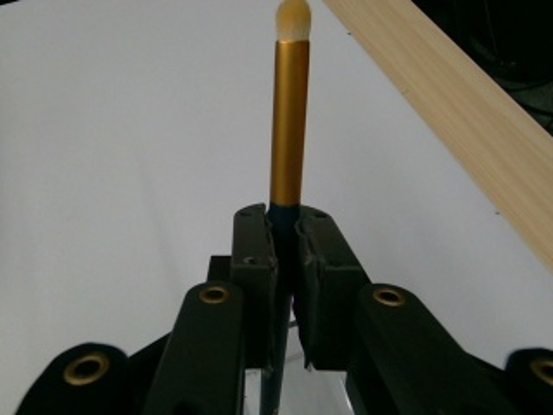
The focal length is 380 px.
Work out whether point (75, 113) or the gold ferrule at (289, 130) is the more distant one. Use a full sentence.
Looking at point (75, 113) and the gold ferrule at (289, 130), the one further back is point (75, 113).
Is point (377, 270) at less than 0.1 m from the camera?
No.
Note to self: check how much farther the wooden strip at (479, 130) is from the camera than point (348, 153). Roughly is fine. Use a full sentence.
The difference in camera distance, the wooden strip at (479, 130) minus point (348, 153), is 0.05 m.
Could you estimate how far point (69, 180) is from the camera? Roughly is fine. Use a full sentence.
Point (69, 180) has a depth from the camera of 0.27 m.
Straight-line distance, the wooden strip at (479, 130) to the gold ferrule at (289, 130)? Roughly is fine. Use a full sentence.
The Euclidean distance from the wooden strip at (479, 130) to the gold ferrule at (289, 130) measures 0.30 m.
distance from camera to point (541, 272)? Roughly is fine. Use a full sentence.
The depth of point (541, 272) is 0.25 m.
